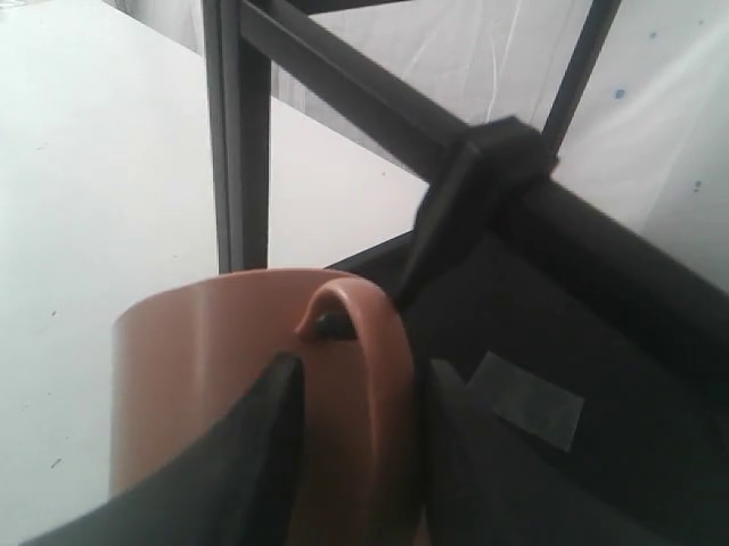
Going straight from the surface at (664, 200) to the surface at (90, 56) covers 30.1 in.
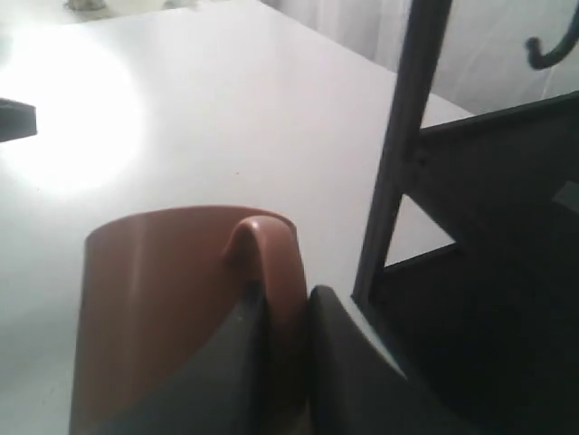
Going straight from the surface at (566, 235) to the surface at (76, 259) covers 16.9 in.
